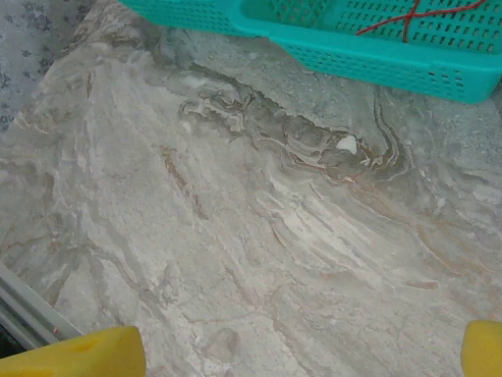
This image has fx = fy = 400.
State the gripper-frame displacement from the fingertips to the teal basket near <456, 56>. right: 104 mm / up: 41 mm / forward: 205 mm
